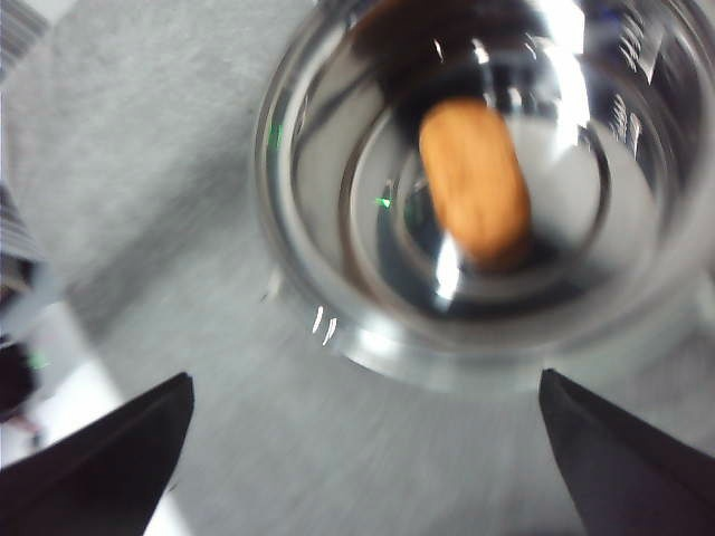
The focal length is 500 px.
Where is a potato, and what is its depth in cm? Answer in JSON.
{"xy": [476, 184], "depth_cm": 26.6}
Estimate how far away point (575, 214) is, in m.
0.307
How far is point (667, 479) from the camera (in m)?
0.078
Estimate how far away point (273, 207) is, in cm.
27.1
